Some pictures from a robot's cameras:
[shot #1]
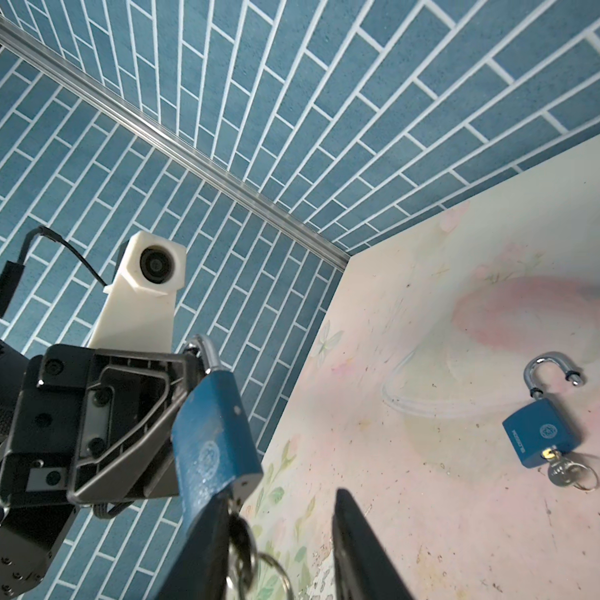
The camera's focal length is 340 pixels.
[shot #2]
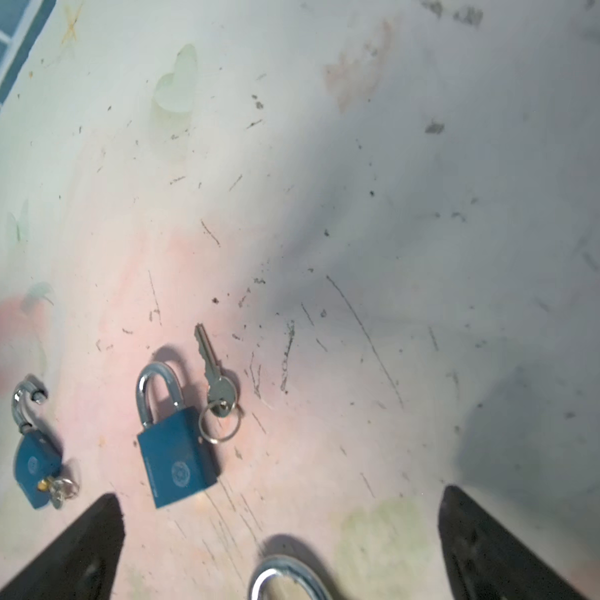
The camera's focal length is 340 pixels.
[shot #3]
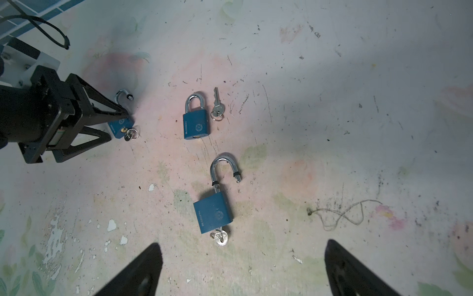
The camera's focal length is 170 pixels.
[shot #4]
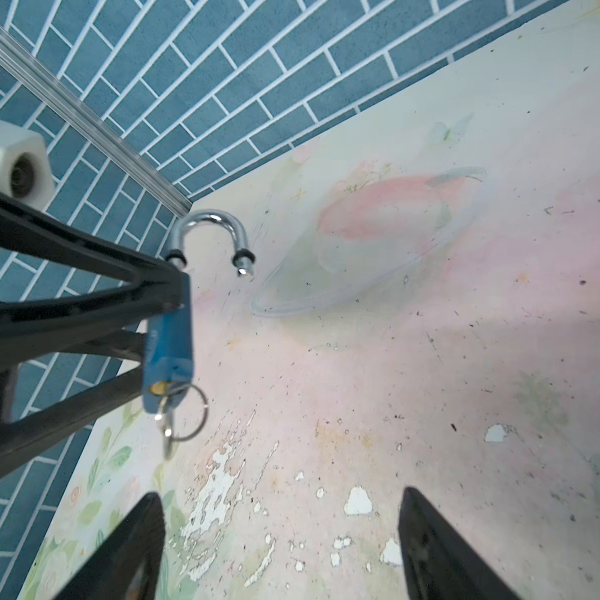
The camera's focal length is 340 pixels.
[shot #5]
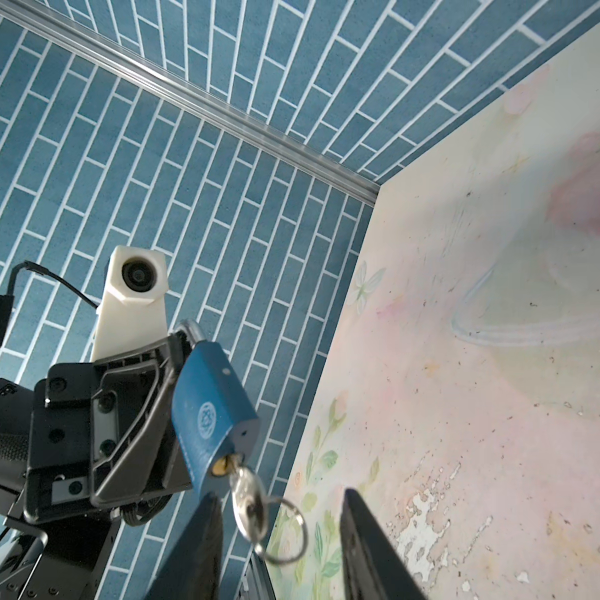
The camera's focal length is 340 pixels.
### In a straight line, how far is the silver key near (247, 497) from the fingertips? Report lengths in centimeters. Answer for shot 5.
0.8

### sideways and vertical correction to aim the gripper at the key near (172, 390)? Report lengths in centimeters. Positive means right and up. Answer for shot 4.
(-3.3, +1.6)

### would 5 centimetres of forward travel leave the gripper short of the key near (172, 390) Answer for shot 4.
no

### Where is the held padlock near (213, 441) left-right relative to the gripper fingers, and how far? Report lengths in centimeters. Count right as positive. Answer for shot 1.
-1.6

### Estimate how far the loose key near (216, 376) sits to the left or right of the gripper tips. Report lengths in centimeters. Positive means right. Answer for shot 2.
-2.6

